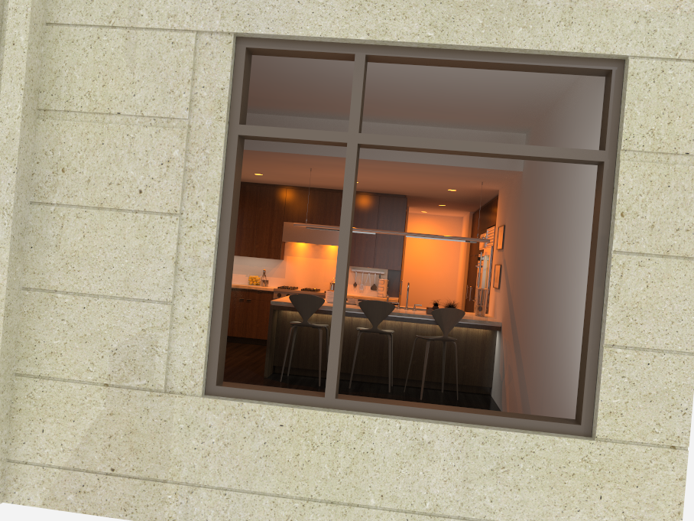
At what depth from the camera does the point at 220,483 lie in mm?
4070

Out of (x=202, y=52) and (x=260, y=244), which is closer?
(x=202, y=52)

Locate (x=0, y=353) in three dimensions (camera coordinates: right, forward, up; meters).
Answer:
(-2.07, 4.09, -0.55)

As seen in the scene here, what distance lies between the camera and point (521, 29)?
12.8 ft

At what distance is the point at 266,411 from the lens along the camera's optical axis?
13.2ft

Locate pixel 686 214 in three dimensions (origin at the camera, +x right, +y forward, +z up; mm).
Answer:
(1919, 3797, 259)

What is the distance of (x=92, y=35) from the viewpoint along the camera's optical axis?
4197 mm

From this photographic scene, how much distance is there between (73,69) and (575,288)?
3545mm

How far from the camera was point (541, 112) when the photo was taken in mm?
6228

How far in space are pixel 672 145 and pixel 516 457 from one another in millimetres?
1986

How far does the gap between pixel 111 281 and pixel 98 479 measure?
121 cm

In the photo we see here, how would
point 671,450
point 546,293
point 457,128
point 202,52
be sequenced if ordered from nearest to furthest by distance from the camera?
point 671,450
point 202,52
point 546,293
point 457,128

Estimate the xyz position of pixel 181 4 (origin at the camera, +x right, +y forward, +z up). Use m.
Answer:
(-1.00, 4.12, 1.55)

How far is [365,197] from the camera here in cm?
1093

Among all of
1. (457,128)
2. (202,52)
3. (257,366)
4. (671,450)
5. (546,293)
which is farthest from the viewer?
(257,366)

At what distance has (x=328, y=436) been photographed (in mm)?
3996

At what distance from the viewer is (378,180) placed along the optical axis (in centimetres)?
932

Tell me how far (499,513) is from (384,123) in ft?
15.1

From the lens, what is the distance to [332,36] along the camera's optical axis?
4009mm

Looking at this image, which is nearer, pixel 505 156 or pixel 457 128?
pixel 505 156

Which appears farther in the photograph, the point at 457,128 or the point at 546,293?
the point at 457,128

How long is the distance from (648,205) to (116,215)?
3139 mm

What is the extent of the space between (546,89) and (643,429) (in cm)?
285
